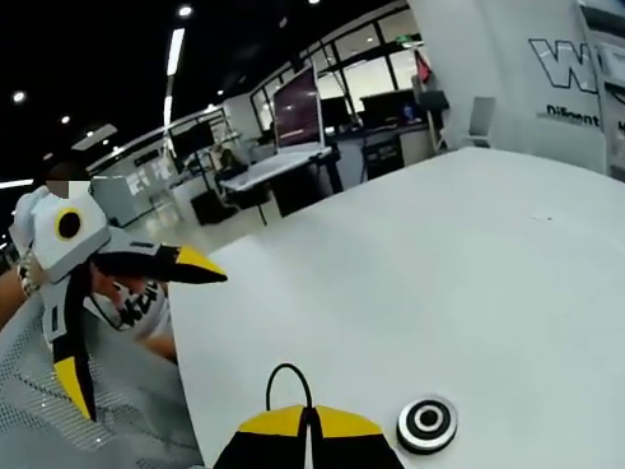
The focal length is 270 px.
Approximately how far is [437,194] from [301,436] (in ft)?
1.856

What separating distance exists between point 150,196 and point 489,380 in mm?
5217

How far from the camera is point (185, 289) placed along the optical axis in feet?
1.409

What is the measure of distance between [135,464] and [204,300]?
27.4cm

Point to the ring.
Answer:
[288,388]

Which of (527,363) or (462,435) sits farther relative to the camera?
(527,363)

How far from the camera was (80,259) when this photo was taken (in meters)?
0.169

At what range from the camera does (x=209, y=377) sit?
236mm

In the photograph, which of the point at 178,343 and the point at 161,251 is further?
the point at 178,343

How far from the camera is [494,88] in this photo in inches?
56.71

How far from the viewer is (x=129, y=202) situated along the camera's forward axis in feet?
12.944

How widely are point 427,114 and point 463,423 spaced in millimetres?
2453

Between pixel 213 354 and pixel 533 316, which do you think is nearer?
pixel 533 316

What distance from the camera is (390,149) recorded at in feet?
6.729

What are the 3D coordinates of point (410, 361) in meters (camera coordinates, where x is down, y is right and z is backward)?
(0.107, 0.085, -0.202)

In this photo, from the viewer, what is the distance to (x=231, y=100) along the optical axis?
4.616m

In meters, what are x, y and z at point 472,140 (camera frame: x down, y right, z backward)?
(-0.755, 1.206, -1.705)

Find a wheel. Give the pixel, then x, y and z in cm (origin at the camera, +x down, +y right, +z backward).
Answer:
[428, 423], at (11.9, 7.7, -13.1)

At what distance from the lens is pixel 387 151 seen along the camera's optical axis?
6.719 ft
